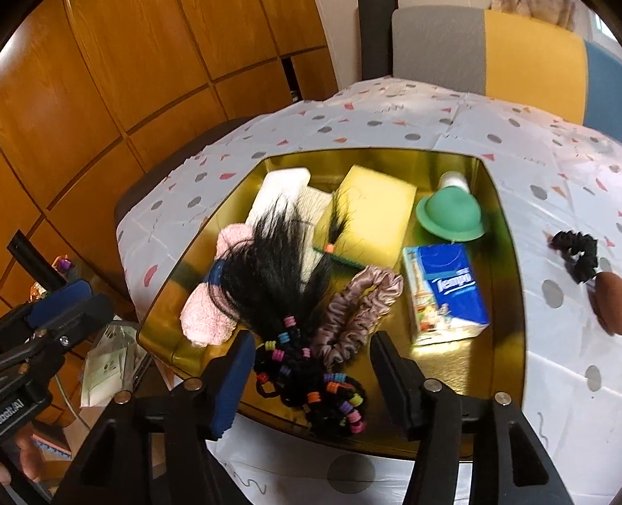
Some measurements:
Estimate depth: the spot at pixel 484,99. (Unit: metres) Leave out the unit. 0.555
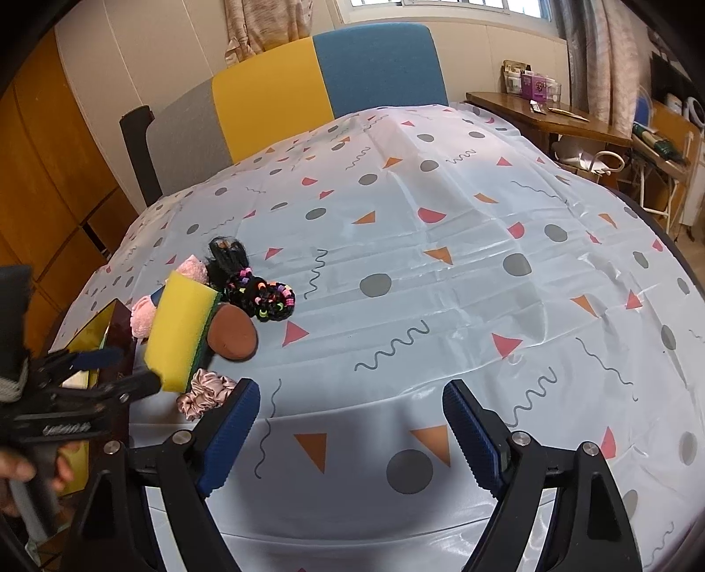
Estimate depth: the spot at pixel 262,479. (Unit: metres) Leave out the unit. 0.164
